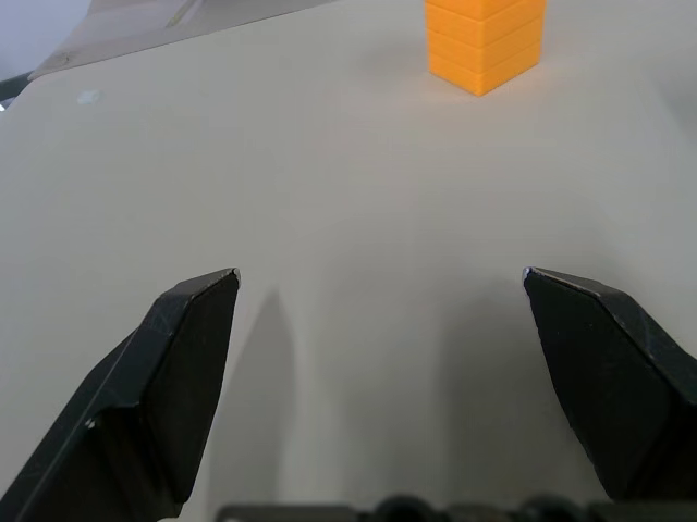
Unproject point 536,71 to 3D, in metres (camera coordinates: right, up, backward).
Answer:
(0.072, 0.073, -0.163)

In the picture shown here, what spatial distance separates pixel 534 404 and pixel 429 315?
31 mm

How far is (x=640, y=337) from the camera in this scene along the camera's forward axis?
0.216 feet

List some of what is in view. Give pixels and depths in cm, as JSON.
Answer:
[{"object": "orange-yellow cube", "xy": [484, 42], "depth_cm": 14.6}]

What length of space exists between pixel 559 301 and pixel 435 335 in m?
0.03

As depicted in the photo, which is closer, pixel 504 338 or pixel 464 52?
pixel 504 338

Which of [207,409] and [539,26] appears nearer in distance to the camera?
[207,409]

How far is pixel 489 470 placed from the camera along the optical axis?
0.08 meters

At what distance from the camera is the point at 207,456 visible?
0.316 ft

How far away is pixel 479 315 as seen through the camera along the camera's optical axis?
0.10 meters

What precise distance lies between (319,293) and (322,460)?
0.143 ft

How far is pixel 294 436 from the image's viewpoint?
9.5 cm

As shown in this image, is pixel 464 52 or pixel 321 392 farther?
pixel 464 52

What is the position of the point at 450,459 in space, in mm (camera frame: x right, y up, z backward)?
(21, -40, -85)

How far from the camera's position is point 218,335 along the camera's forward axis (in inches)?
3.43

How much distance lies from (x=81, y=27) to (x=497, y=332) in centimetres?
43.8

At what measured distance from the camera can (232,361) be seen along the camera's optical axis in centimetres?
11.1

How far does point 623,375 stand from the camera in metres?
0.07
